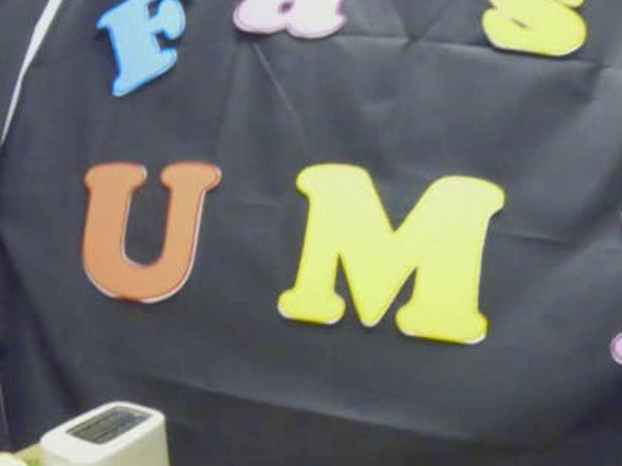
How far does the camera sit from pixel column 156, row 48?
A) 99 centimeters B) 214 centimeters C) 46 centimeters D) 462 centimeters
A
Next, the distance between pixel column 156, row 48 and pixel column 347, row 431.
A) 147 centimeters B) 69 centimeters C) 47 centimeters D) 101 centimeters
D
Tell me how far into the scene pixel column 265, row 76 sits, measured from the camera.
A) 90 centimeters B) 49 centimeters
A
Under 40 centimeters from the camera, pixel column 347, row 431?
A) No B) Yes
A
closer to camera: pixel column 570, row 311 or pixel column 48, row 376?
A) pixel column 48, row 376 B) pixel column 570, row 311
B
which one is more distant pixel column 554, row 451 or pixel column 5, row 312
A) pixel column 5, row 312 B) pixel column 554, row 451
A
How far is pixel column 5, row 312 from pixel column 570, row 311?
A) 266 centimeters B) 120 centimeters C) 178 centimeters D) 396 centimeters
B
